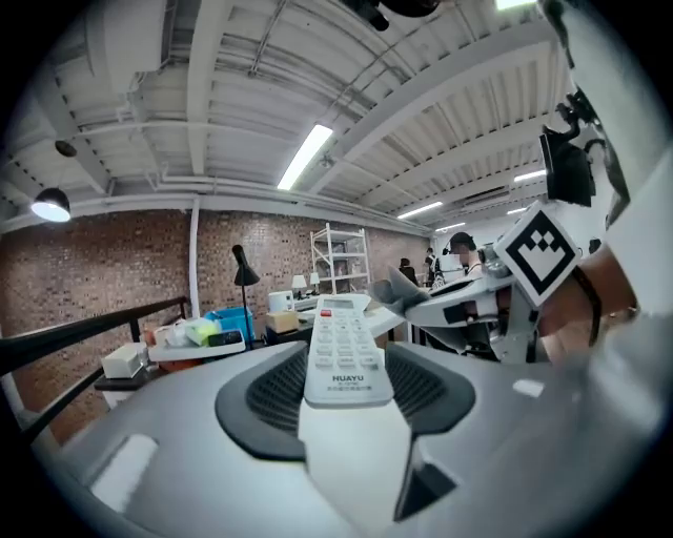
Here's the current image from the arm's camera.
**What is the distance between the camera and the blue box (centimetres)?**
70 centimeters

